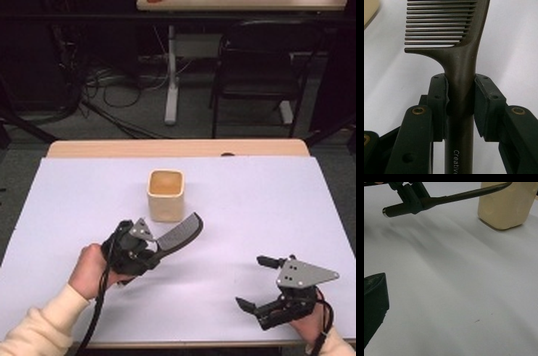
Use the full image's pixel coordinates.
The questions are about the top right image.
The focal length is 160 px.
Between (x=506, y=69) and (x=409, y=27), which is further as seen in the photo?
(x=506, y=69)

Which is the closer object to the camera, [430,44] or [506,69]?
[430,44]

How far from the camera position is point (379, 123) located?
0.15m

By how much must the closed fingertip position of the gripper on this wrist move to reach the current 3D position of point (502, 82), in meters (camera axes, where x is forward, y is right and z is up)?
(0.052, 0.045, 0.006)

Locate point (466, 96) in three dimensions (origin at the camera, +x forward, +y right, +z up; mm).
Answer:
(94, 9, -6)

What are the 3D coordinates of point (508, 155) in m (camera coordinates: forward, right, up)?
(0.069, 0.025, -0.030)

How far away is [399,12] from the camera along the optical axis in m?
0.18

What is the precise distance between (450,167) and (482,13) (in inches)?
3.65

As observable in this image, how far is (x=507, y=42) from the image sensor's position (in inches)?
6.92

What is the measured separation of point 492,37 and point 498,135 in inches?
5.02

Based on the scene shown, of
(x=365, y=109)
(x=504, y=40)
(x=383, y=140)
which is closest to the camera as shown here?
(x=383, y=140)

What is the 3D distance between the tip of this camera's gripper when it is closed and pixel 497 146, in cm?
7.5

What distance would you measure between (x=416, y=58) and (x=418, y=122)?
0.376ft

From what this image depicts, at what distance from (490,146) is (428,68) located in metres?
0.10

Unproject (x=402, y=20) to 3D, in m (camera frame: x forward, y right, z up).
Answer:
(0.178, -0.055, 0.075)

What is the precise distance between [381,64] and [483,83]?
0.12 metres

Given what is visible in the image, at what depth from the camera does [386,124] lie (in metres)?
0.15

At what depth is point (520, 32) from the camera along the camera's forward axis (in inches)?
7.07

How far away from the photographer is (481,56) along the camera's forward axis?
171mm

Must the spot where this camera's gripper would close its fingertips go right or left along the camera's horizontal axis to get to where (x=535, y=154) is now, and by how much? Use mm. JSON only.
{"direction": "right", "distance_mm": 18}

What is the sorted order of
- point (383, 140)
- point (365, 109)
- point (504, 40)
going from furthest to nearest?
point (504, 40) → point (365, 109) → point (383, 140)

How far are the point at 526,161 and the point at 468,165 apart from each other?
52mm

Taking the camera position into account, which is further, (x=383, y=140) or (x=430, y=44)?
(x=430, y=44)

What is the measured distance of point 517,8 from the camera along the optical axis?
0.19 meters

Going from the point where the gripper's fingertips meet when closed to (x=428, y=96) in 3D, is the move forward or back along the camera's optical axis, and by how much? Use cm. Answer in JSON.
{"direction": "back", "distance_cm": 3.3}

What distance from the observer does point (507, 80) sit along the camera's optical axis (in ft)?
0.54

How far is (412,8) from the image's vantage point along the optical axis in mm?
90
